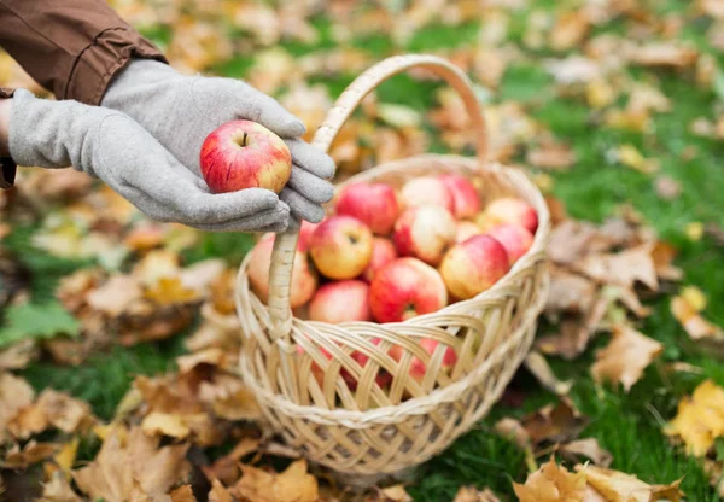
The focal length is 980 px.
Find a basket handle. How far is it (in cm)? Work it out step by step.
Position in the image: (325, 144)
Endpoints: (272, 337), (436, 57)
Span in pixels = sqrt((436 - 272)^2 + (337 - 57)^2) = 324 px
Physical span: about 27.6 cm
Distance = focal length * physical span / span in pixels = 980 * 27.6 / 324 = 83.5 cm
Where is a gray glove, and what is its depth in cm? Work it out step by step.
Position in the image: (133, 165)
Endpoints: (12, 112), (285, 228)
Span in pixels = sqrt((285 - 12)^2 + (228 - 112)^2) = 297 px
Physical span: about 23.7 cm
Distance = focal length * physical span / span in pixels = 980 * 23.7 / 297 = 78.2 cm
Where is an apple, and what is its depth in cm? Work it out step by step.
Position in the image: (245, 158)
Endpoints: (202, 155), (291, 162)
Span in pixels = sqrt((291 - 202)^2 + (162 - 155)^2) = 89 px
Physical span: about 7.3 cm
Distance = focal length * physical span / span in pixels = 980 * 7.3 / 89 = 80.4 cm
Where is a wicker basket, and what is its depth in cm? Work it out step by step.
Position in the image: (461, 326)
Endpoints: (331, 467), (479, 109)
Span in pixels = sqrt((479 - 331)^2 + (467 - 109)^2) = 387 px
Physical span: about 34.1 cm
Distance = focal length * physical span / span in pixels = 980 * 34.1 / 387 = 86.4 cm
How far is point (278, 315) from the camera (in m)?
0.816
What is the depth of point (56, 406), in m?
1.009
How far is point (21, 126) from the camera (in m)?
0.816
